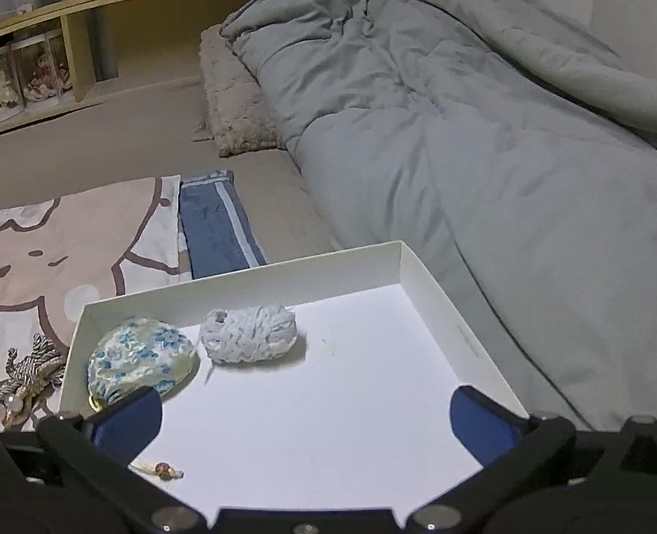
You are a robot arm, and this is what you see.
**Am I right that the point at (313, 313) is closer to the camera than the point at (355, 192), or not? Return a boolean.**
True

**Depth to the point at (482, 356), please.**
Around 31.2 centimeters.

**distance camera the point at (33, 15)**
Around 81.0 centimeters.

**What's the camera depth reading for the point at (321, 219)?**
Around 57.2 centimeters.

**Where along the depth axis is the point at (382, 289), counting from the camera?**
Around 44.7 centimeters.

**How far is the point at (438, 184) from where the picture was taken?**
Around 43.4 centimeters.

